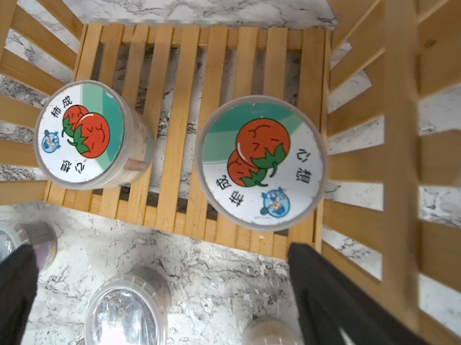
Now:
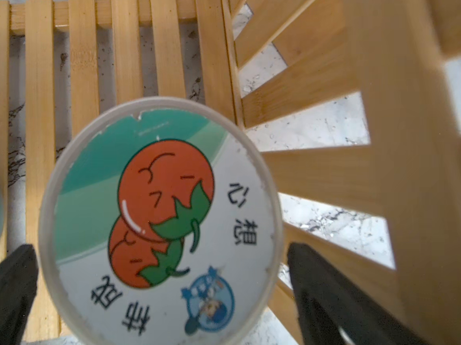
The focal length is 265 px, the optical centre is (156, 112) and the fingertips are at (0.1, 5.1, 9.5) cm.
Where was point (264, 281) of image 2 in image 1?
[310, 203]
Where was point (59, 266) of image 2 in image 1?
[203, 164]
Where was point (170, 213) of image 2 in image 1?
[262, 155]
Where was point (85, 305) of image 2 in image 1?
[212, 185]
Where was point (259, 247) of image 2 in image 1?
[310, 185]
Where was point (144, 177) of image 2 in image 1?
[251, 134]
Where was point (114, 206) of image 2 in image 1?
[233, 144]
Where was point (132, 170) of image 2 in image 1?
[245, 129]
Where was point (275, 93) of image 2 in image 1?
[348, 112]
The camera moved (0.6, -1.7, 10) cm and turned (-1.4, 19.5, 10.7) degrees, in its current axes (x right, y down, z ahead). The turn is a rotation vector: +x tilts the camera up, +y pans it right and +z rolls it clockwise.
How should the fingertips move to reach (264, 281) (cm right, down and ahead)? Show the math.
Same point in image 1: (310, 203)
Lens distortion: small
With the camera's turn undone = (310, 203) rotated by (1.4, -19.5, -10.7) degrees = (217, 166)
Shift in y = 166 - 281 = -115 px
Pixels from centre = 166 - 112 = 54 px
Depth = (focal length × move down - pixels from centre × move ahead) / shift = (265 × (-1.7) - 54 × 10) / (-115) = (-450.5 - 540) / (-115) = -990.5 / (-115) = 8.6 cm
Right of the camera ≈ 3.5 cm
Down from the camera ≈ 5.2 cm
Offset = (right, down, depth) - fingertips = (3.5, 5.2, 8.6) - (0.1, 5.1, 9.5) = (3.4, 0.1, -0.9) cm
Between the fingers? maybe
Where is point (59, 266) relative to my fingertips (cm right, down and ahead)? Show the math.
Same point in image 1: (203, 164)
Lens distortion: small
With the camera's turn undone = (203, 164) rotated by (1.4, -19.5, -10.7) degrees = (121, 156)
Shift in y = 156 - 266 = -110 px
Pixels from centre = 156 - 112 = 44 px
Depth = (focal length × move down - pixels from centre × move ahead) / shift = (265 × (-1.7) - 44 × 10) / (-110) = (-450.5 - 440) / (-110) = -890.5 / (-110) = 8.1 cm
Right of the camera ≈ -3.0 cm
Down from the camera ≈ 4.4 cm
Offset = (right, down, depth) - fingertips = (-3.0, 4.4, 8.1) - (0.1, 5.1, 9.5) = (-3.1, -0.7, -1.4) cm
Between the fingers? maybe
